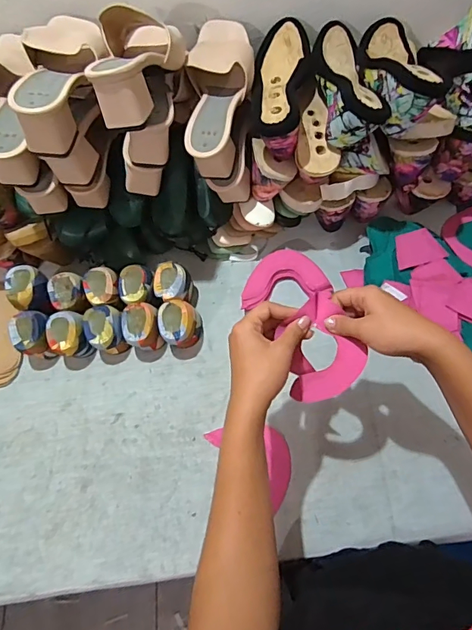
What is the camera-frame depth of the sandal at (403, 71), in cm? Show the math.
Edges: (365, 32), (425, 115)
Actual span across the line of sight ≈ 14.1 cm
Span in pixels = √((425 − 365)² + (115 − 32)²) = 102 px
Focal length ≈ 430 px
Depth = focal length × actual span / span in pixels = 430 × 14.1 / 102 = 59.4 cm
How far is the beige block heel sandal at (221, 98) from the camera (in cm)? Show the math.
Edges: (221, 19), (217, 179)
Actual span across the line of sight ≈ 22.0 cm
Span in pixels = √((221 − 217)² + (179 − 19)²) = 160 px
Depth = focal length × actual span / span in pixels = 430 × 22.0 / 160 = 59.1 cm
